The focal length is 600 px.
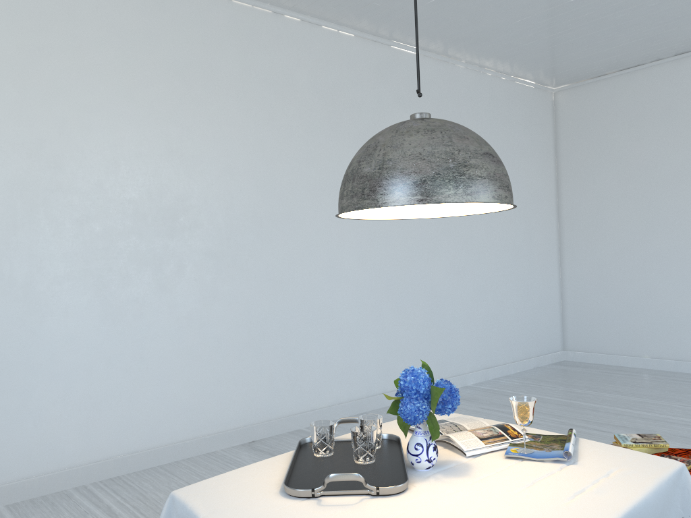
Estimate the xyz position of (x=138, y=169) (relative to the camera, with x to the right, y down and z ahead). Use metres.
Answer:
(-1.51, -0.73, 4.38)

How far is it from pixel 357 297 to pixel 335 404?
103cm

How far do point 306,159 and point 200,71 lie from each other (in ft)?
3.87

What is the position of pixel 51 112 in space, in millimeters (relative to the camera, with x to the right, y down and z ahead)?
(-1966, -1054, 4002)

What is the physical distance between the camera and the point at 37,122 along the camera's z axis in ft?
12.9

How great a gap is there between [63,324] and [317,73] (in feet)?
10.1

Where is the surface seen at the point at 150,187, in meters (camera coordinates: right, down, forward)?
(-1.44, -0.61, 4.43)

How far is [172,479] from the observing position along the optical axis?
409cm

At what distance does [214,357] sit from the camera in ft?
15.6

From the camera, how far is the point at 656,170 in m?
7.13

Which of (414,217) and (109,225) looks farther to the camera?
(109,225)

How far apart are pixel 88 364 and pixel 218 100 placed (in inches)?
88.7

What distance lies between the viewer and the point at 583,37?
6200 mm

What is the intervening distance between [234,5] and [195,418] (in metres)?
3.35

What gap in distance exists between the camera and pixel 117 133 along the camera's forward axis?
429 centimetres

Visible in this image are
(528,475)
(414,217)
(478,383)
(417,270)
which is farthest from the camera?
(478,383)

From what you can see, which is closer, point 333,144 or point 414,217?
point 414,217

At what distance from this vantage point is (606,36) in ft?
20.3

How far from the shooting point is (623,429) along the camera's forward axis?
481cm

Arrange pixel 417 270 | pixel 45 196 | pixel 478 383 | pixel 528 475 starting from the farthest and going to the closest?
1. pixel 478 383
2. pixel 417 270
3. pixel 45 196
4. pixel 528 475

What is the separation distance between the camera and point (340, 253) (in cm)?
561

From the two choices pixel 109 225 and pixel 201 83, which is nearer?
pixel 109 225

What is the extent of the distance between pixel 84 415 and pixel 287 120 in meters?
2.88
